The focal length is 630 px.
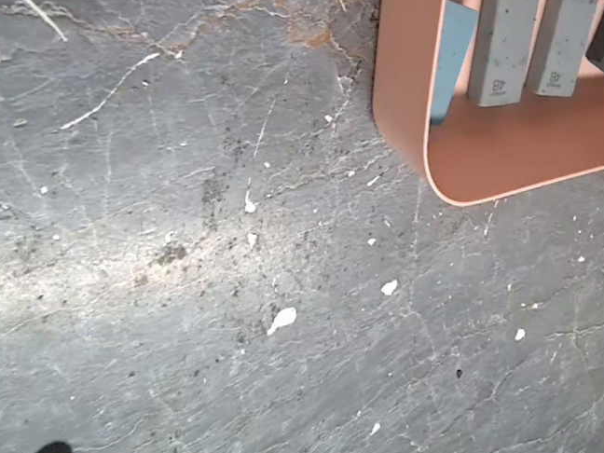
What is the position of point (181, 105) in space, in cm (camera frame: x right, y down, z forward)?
(-3.6, -3.6, 19.6)

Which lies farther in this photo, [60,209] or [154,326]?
[154,326]

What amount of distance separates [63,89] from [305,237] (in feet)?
0.323

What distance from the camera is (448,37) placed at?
22.5cm

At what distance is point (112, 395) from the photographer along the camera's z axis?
228 mm

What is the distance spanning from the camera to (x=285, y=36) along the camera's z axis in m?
0.202

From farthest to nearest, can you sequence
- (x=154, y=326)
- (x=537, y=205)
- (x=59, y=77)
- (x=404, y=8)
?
(x=537, y=205), (x=154, y=326), (x=404, y=8), (x=59, y=77)

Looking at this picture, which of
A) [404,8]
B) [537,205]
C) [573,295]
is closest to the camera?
[404,8]

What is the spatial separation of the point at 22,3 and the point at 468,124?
161 millimetres

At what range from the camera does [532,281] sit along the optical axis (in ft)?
1.079

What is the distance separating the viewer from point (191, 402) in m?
0.246

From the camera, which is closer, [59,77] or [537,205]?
[59,77]

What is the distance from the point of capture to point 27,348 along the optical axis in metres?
0.206

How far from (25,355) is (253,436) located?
9.8 centimetres

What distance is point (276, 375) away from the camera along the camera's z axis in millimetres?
262

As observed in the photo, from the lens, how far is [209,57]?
193 mm

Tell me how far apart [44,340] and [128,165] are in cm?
5.6

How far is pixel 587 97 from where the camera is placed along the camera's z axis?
10.67 inches

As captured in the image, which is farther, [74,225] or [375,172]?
[375,172]

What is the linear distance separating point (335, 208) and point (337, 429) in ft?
0.342

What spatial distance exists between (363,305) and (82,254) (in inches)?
4.62

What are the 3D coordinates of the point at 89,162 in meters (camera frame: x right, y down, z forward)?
(-0.060, -0.019, 0.190)

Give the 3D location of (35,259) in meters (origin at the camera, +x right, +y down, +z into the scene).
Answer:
(-0.074, 0.007, 0.196)
